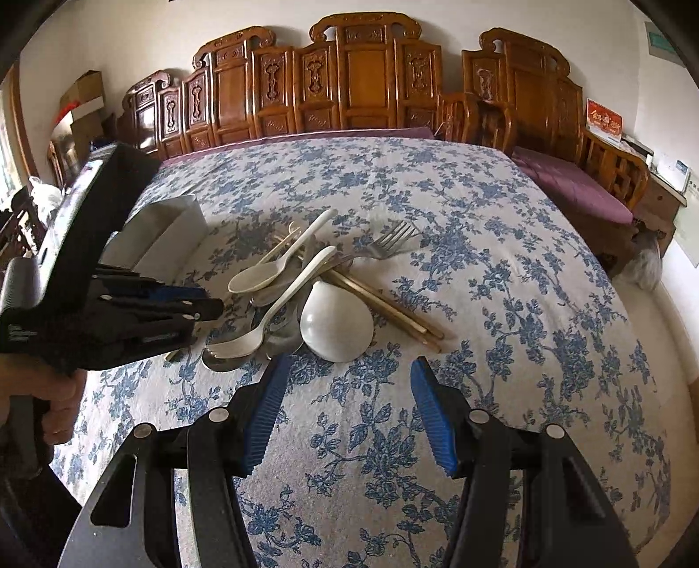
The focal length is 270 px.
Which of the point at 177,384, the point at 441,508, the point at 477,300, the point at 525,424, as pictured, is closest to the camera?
the point at 441,508

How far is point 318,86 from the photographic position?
1.050 meters

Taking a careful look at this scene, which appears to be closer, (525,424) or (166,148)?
(525,424)

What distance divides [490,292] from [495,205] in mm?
192

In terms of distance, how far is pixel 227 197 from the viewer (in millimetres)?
415

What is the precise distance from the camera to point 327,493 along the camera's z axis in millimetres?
125

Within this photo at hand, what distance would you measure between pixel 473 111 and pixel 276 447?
0.813 m

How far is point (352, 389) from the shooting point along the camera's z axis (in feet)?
0.579

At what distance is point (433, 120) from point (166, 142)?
155.0 cm

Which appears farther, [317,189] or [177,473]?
[317,189]

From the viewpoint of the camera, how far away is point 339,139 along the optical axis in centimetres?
61.5

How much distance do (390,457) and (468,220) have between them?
28.7 cm

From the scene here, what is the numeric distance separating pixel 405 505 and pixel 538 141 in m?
1.510

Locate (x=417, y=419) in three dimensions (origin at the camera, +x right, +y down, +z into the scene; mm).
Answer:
(44, 87, 157)

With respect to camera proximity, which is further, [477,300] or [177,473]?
[477,300]

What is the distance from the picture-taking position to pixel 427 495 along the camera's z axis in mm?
120

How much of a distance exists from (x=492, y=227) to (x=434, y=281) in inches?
5.47

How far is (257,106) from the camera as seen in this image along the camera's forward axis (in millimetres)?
1123

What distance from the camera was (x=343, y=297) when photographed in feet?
0.681

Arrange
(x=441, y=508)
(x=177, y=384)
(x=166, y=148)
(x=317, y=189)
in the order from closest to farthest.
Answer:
(x=441, y=508) → (x=177, y=384) → (x=317, y=189) → (x=166, y=148)

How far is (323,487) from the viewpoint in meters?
0.128

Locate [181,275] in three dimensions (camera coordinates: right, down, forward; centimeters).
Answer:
(-19.7, -1.2, 27.7)

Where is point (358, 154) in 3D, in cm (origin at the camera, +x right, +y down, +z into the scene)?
(1.9, -26.6, 51.5)
